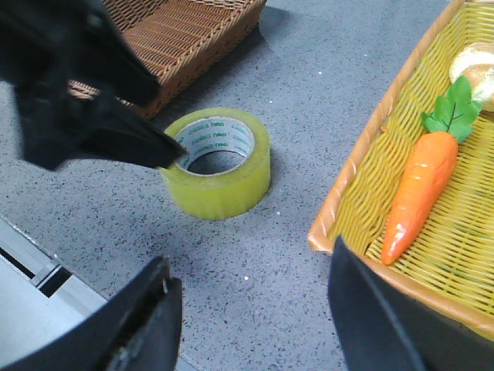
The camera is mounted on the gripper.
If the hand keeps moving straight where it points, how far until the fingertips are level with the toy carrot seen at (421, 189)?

About 20.2 cm along the axis.

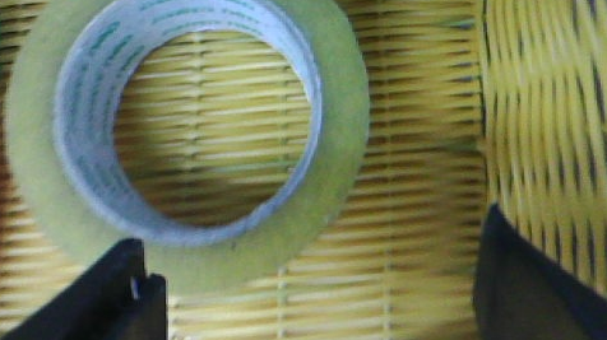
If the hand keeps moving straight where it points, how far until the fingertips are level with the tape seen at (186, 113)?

About 13.1 cm along the axis.

